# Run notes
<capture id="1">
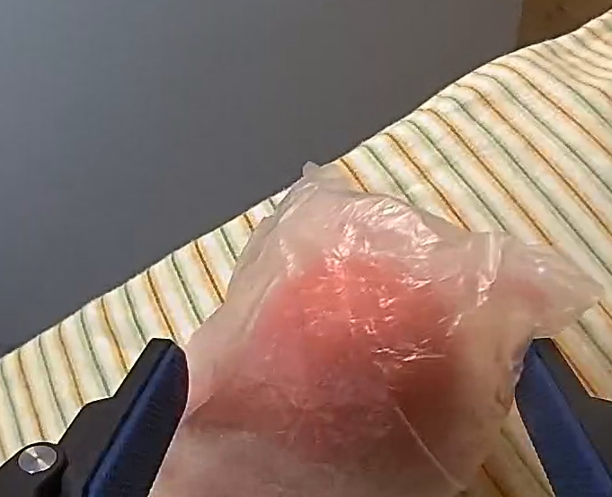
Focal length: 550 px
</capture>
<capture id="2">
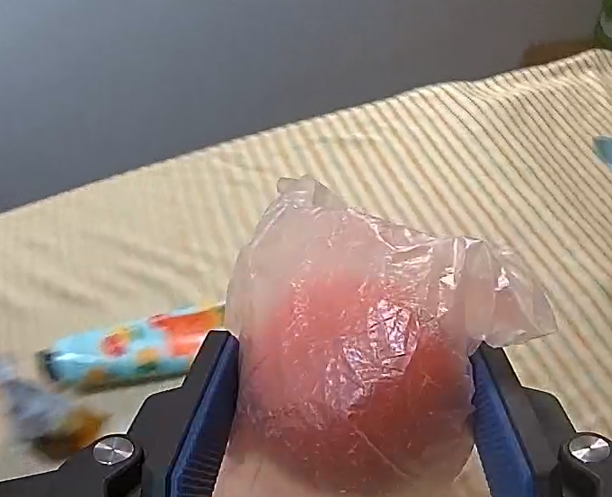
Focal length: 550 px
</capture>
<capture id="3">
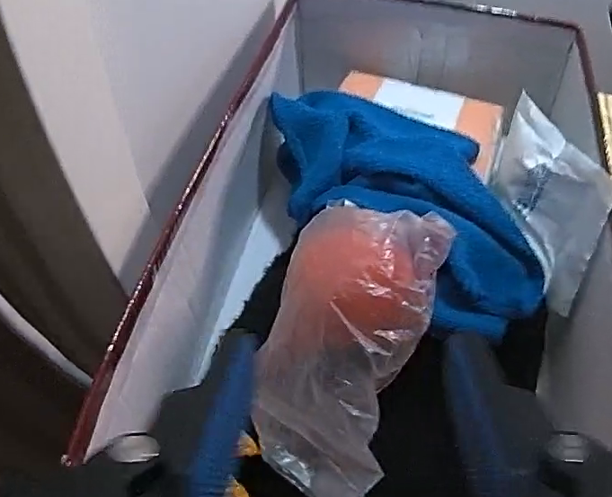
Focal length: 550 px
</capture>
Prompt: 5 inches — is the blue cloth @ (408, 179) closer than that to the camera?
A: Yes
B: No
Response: B

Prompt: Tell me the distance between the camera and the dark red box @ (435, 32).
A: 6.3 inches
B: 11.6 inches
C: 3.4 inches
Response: B

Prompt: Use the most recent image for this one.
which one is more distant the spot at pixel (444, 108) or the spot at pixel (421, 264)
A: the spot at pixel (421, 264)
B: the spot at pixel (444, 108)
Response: B

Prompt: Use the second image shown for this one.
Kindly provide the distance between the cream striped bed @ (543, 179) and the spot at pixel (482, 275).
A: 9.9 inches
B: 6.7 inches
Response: A

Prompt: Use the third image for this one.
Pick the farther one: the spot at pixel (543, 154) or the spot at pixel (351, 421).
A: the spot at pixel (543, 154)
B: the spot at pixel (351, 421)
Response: A

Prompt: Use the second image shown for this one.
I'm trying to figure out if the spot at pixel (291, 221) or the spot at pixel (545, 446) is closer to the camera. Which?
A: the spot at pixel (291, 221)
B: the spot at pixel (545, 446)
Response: B

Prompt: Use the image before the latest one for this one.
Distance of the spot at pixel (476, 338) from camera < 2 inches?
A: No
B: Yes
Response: A

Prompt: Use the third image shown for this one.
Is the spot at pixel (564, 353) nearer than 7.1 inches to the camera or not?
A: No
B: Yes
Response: A

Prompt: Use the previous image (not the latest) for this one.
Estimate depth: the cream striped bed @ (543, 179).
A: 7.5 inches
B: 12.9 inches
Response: B

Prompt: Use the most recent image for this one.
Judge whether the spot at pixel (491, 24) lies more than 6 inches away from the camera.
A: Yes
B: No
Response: A

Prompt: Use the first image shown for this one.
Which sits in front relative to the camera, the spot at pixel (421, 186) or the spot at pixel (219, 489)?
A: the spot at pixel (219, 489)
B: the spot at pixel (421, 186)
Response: A

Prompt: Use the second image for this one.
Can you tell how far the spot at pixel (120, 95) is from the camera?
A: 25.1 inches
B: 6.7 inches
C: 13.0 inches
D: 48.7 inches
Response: A

